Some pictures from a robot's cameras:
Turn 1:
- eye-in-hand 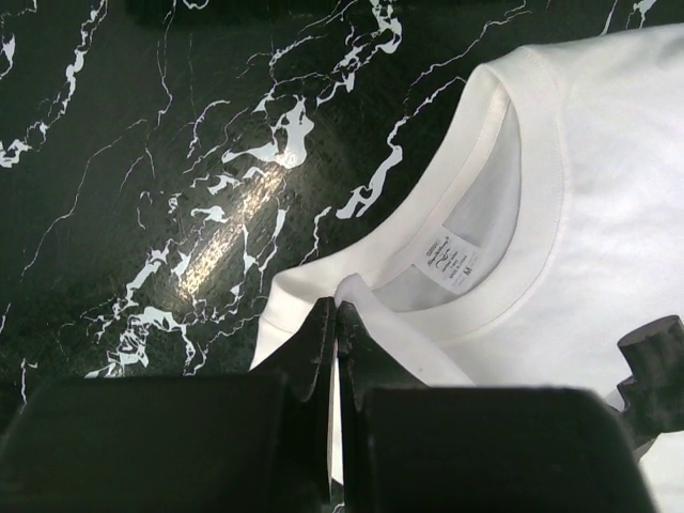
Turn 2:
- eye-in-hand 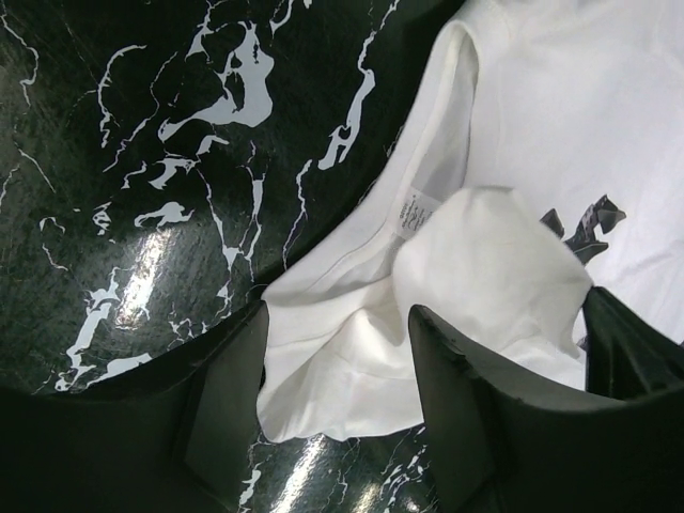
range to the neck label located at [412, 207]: 24.3 centimetres
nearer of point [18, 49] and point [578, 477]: Point [578, 477]
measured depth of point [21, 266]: 15.8 centimetres
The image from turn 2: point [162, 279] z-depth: 18.8 centimetres
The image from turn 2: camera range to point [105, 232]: 16.8 centimetres
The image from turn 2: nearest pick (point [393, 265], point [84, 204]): Point [84, 204]
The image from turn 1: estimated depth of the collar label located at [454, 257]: 23.8 centimetres
